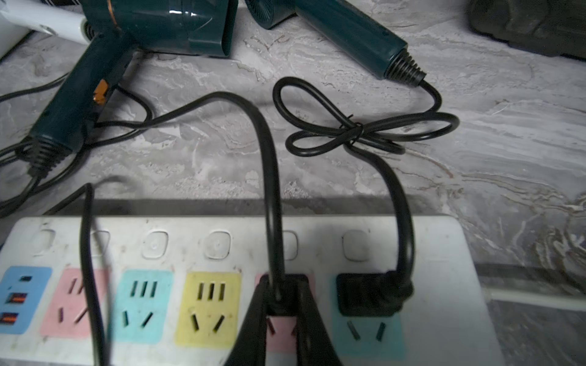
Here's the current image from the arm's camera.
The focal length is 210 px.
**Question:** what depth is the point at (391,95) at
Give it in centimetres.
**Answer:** Around 19.2 centimeters.

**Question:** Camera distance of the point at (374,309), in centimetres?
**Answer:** Depth: 9.9 centimeters.

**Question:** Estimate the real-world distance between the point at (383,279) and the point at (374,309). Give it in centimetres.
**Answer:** Somewhere around 1.5 centimeters.

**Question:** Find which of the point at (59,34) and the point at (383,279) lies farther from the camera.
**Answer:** The point at (59,34) is further.

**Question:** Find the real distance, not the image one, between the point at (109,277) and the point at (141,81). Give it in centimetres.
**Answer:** About 19.6 centimeters, straight-line.

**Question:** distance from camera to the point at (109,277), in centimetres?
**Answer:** Its depth is about 12.2 centimeters.

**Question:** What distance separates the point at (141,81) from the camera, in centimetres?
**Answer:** It's about 22.8 centimeters away.

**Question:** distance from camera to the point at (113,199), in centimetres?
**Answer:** It's roughly 17.4 centimeters from the lens.

